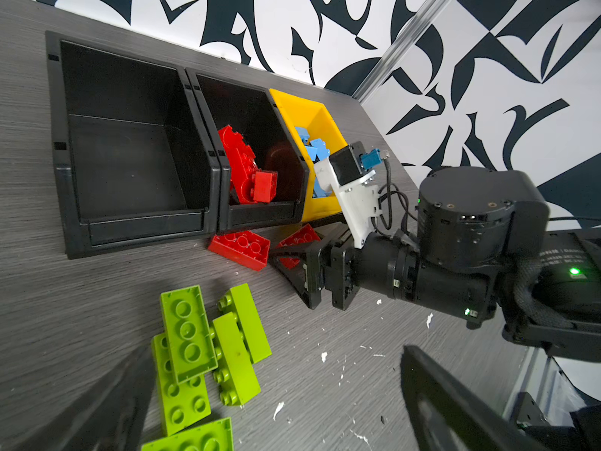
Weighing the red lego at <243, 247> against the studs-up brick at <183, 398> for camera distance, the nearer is the studs-up brick.
